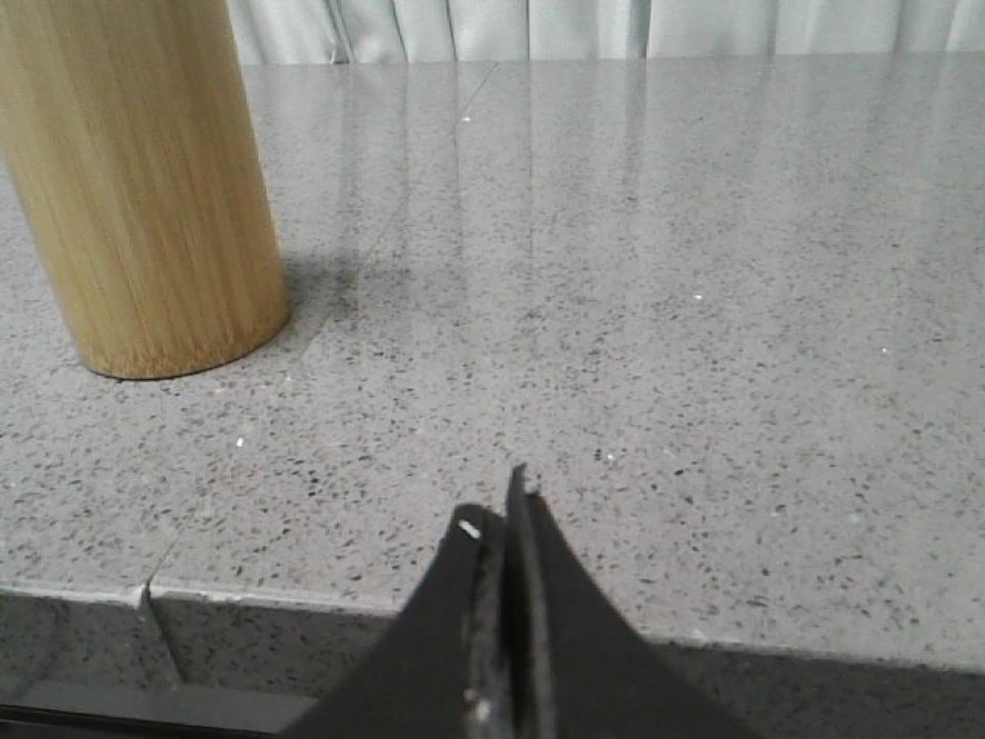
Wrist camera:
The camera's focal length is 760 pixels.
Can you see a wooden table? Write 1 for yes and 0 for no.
0
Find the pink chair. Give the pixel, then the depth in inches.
I can't see the pink chair here.
